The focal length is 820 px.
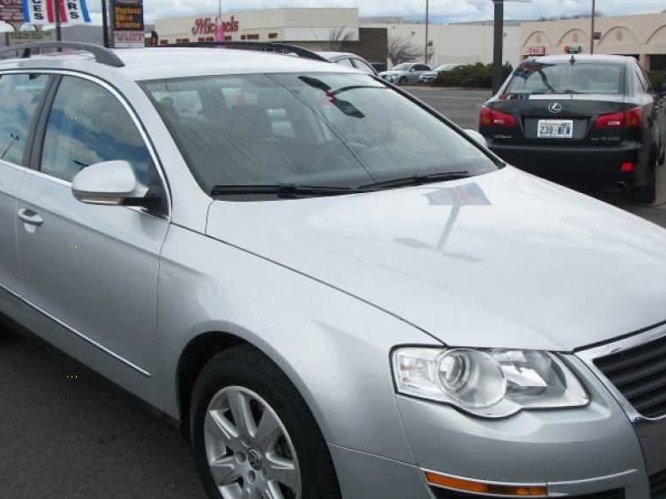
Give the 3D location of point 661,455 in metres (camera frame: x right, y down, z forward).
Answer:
(0.93, 0.58, 2.31)

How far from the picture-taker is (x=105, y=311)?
3.24 m

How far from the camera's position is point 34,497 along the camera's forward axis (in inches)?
124

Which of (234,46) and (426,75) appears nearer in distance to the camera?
(234,46)

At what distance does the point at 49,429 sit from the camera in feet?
12.3

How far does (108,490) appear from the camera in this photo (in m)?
3.19

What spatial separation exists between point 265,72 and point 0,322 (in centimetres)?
214

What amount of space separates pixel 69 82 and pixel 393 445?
2.42 meters

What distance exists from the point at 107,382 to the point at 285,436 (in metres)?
1.17

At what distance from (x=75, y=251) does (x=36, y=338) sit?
71cm

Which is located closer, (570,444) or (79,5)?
(570,444)

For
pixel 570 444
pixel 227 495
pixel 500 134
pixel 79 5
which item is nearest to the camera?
pixel 570 444

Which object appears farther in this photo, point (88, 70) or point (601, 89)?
point (601, 89)

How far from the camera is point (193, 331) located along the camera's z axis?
108 inches

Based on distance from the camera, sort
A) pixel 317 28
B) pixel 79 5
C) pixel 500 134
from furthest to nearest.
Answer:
pixel 317 28 > pixel 79 5 > pixel 500 134

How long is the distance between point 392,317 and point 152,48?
245 centimetres

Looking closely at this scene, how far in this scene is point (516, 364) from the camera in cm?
224

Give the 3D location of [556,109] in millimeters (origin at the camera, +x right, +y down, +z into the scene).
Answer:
(2232, -1397, 8290)

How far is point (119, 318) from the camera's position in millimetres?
3155

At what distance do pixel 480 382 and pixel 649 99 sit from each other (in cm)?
735

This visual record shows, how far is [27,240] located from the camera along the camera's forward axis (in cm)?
375

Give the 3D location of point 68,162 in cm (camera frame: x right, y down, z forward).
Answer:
(-116, -38, 365)

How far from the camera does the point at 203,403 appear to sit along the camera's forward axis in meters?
2.81
